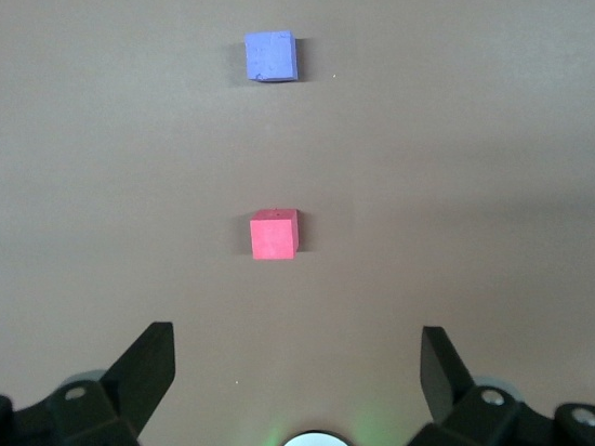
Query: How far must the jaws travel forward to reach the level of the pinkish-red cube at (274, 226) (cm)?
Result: 42.8 cm
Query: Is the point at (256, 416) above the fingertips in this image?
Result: no
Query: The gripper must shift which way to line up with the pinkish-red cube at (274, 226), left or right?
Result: left
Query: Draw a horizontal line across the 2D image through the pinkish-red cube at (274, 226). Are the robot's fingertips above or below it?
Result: below
